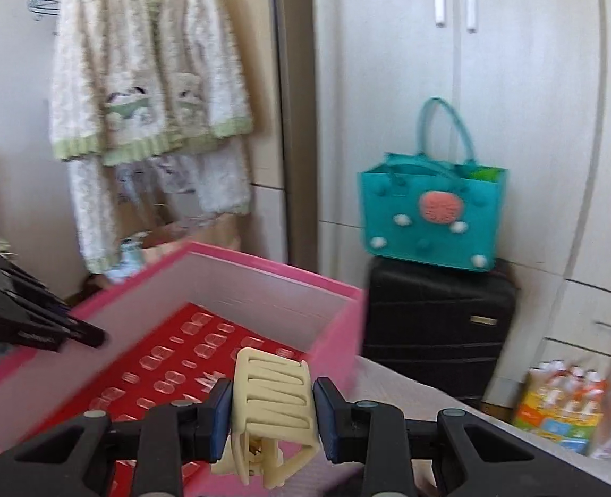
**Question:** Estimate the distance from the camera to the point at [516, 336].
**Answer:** 100 cm.

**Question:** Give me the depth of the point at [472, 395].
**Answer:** 87 cm.

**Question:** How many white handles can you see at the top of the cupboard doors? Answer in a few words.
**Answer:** Two handles

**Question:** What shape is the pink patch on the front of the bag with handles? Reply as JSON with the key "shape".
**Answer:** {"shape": "round"}

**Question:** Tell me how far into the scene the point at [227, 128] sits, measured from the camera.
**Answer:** 109 cm.

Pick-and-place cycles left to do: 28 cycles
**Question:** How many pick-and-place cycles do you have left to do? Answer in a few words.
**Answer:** 28 cycles

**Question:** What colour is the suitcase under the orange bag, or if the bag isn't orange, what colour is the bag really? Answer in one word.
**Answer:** Teal

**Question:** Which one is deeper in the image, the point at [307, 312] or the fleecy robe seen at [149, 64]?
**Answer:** The fleecy robe seen at [149, 64].

